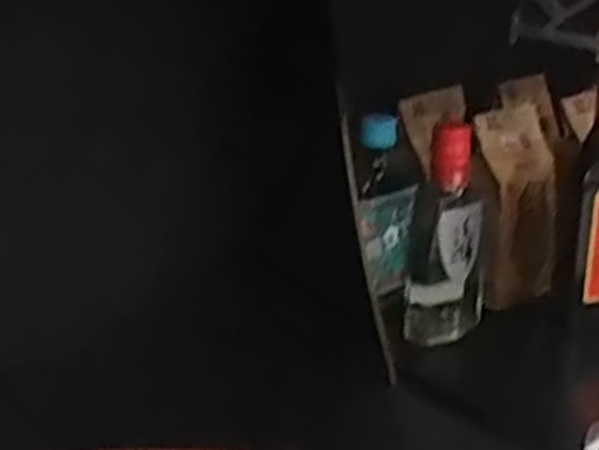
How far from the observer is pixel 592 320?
0.74m

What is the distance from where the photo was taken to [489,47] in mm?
744

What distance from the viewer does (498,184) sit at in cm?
71.9

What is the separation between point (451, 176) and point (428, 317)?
0.11 meters

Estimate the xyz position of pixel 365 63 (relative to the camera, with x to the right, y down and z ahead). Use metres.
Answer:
(0.057, -0.140, 0.821)

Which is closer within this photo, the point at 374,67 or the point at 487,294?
the point at 487,294

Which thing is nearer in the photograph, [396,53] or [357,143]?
[357,143]

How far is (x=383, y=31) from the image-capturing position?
2.555 feet

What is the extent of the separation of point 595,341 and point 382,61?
0.28m

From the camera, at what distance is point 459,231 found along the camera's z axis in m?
0.66

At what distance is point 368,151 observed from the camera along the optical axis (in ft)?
2.32

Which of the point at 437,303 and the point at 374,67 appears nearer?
the point at 437,303

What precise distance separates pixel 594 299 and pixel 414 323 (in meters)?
0.13

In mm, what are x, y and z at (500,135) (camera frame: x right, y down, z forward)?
(151, -68, 719)

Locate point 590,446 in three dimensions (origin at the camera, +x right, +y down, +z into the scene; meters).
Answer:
(0.170, 0.129, 0.567)

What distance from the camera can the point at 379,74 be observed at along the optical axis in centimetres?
82.4

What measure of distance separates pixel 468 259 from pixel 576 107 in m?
0.17

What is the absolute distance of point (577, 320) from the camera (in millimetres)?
741

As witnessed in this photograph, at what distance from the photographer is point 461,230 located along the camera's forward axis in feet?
2.17

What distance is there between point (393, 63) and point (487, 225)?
0.17m

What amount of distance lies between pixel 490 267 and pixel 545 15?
283 mm
